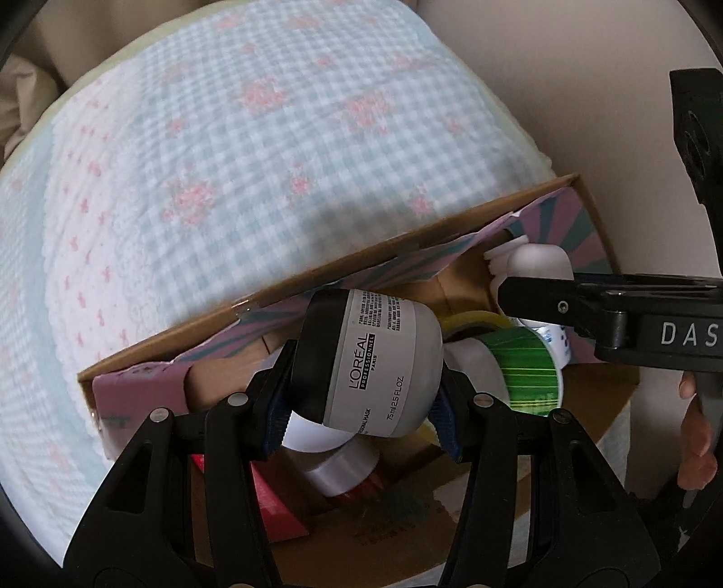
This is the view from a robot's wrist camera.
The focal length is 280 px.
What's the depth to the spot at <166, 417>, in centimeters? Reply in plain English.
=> In this image, the depth of the spot at <166, 417> is roughly 6.1 centimeters.
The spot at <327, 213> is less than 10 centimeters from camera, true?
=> No
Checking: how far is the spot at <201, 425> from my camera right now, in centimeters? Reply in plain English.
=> Relative to the camera, the spot at <201, 425> sits at a depth of 6.5 centimeters.
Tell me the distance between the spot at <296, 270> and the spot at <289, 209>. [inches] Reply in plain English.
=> Going straight from the spot at <296, 270> to the spot at <289, 209> covers 1.8 inches.
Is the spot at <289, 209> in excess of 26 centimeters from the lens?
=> No
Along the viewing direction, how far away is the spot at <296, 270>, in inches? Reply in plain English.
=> The distance from the camera to the spot at <296, 270> is 7.7 inches.
